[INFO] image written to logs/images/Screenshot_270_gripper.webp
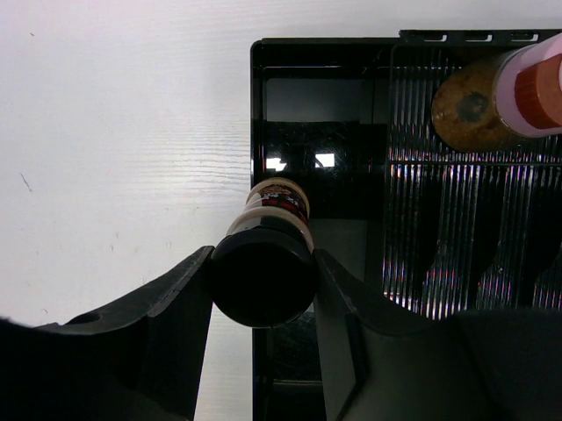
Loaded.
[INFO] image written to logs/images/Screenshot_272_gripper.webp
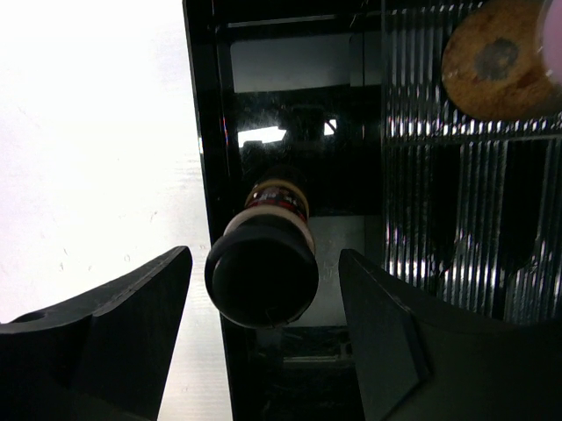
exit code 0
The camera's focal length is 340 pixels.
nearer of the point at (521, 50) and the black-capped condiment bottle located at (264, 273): black-capped condiment bottle located at (264, 273)
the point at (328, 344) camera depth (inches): 9.5
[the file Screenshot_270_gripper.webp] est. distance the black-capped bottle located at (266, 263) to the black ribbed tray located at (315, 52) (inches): 6.4
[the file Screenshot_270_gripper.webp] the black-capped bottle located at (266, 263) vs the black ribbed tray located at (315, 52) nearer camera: black-capped bottle
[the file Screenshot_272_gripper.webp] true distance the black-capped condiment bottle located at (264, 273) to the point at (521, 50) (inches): 7.1
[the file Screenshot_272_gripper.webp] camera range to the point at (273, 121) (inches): 8.1
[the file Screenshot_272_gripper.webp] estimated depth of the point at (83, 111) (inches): 8.5
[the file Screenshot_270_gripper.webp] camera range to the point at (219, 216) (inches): 11.1
